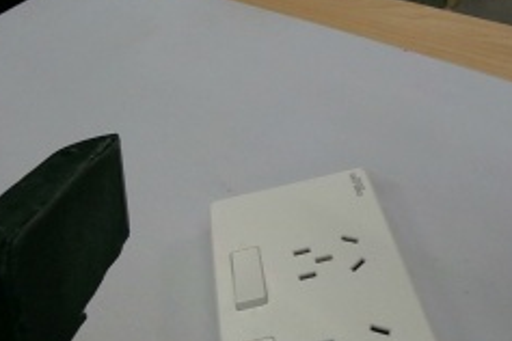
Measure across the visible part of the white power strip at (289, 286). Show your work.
True size ≈ 8.5 cm
Endpoints: (216, 293), (407, 275)
Size in the image = √((407 - 216)² + (293 - 275)²) = 192 px
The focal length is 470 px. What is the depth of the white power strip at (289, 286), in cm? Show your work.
Depth = focal length × true size / size in the image = 470 × 8.5 / 192 = 20.8 cm
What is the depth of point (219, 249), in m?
0.23
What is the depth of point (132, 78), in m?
0.38
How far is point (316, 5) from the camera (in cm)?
46.3
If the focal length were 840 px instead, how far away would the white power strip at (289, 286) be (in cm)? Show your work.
Depth = focal length × true size / size in the image = 840 × 8.5 / 192 = 37.2 cm
